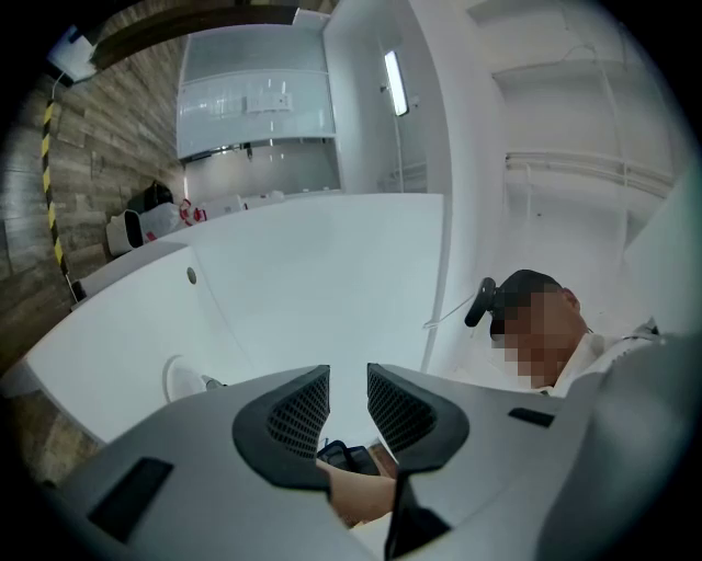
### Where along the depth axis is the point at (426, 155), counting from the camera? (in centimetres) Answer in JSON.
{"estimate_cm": 91.4}

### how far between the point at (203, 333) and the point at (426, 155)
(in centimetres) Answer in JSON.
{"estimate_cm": 160.7}

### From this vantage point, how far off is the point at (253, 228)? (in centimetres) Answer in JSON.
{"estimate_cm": 54.3}

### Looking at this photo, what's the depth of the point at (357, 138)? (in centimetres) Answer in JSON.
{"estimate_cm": 206.3}

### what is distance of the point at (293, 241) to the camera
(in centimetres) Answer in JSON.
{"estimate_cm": 62.6}

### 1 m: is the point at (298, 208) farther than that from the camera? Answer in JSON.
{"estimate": false}

